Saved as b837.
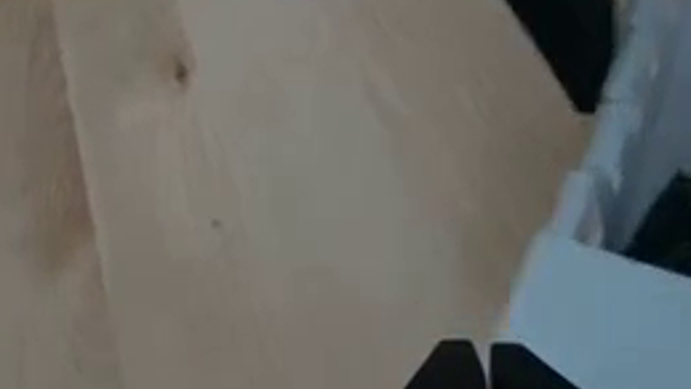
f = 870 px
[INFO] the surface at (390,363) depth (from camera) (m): 0.195
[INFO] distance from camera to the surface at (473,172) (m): 0.210
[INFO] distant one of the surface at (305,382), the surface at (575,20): surface at (305,382)
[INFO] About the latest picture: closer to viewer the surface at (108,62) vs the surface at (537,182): surface at (537,182)
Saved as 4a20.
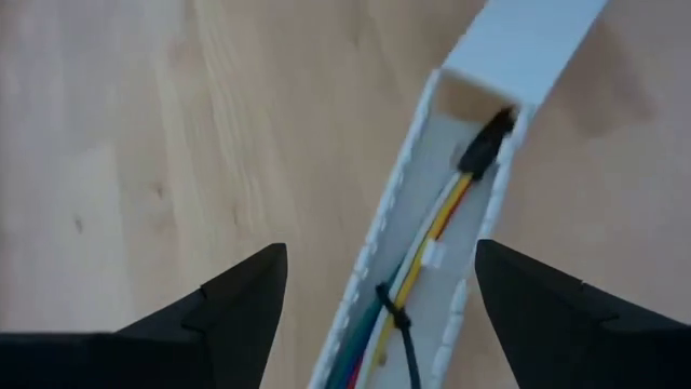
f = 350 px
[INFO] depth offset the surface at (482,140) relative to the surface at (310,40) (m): -0.051
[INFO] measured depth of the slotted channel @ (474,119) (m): 0.209
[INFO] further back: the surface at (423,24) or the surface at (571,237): surface at (423,24)
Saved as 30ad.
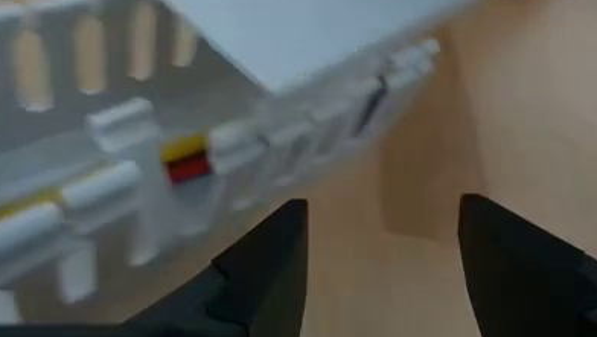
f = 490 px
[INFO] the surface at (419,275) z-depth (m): 0.149
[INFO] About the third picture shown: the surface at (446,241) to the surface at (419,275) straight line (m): 0.018
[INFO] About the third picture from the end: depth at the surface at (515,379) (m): 0.091
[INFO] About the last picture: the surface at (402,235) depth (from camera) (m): 0.156
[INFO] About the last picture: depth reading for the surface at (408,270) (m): 0.149
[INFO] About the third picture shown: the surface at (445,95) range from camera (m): 0.202
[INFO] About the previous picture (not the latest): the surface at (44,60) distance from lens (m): 0.295
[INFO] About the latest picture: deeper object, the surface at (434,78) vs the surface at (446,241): surface at (434,78)
